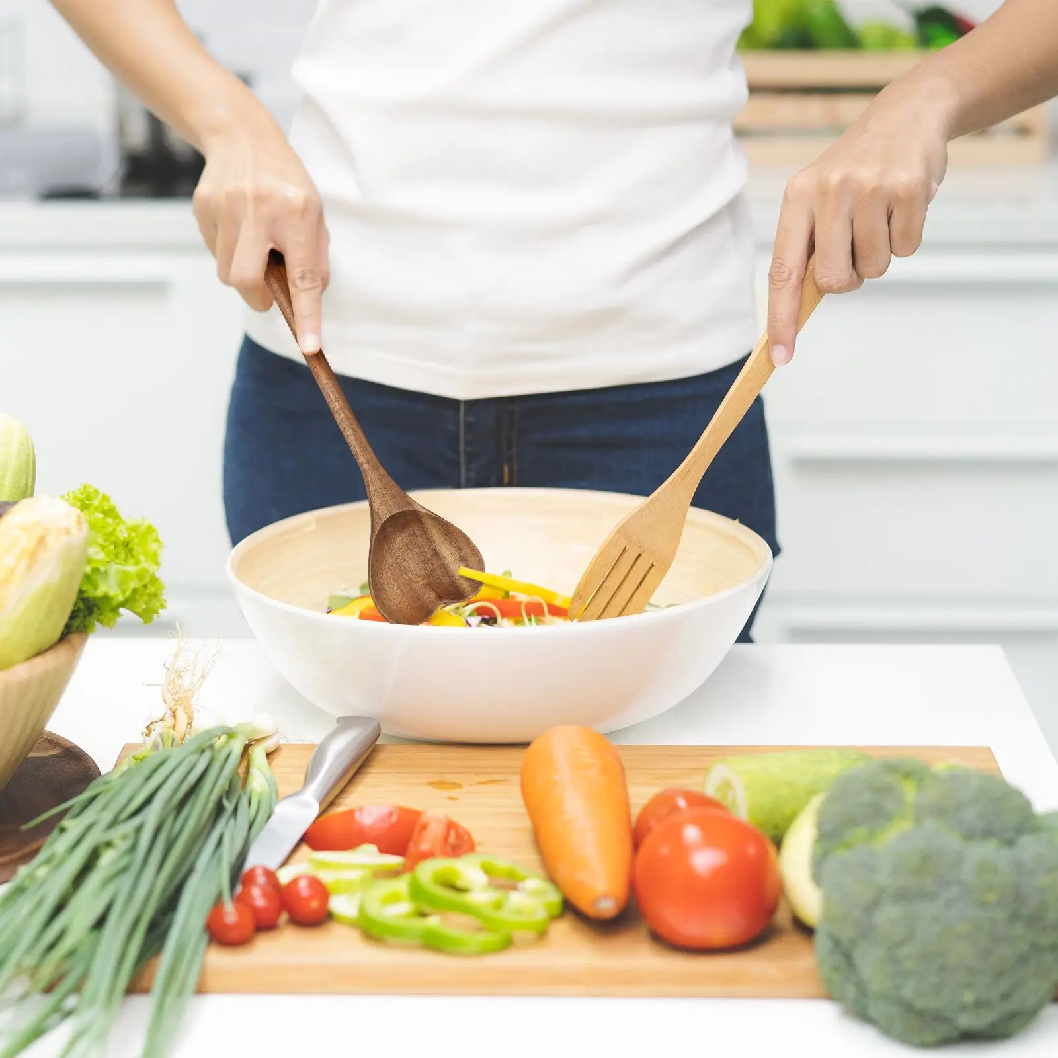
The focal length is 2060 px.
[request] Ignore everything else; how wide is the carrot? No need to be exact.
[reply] ~4cm.
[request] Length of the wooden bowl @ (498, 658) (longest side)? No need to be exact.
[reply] ~26cm.
